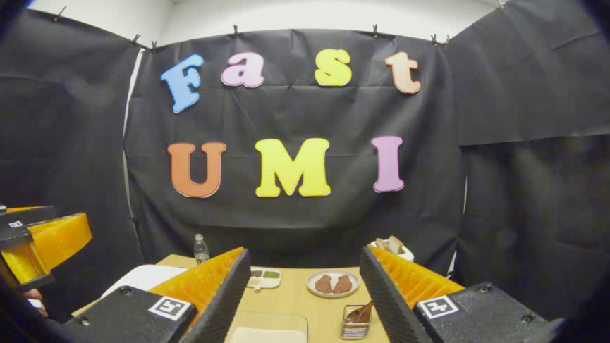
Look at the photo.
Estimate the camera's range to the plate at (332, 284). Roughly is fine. 78 cm
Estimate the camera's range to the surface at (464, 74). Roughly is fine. 101 cm
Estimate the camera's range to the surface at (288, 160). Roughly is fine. 111 cm
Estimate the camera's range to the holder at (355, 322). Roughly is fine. 45 cm
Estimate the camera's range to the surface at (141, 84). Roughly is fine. 99 cm
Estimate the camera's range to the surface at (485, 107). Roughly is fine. 87 cm
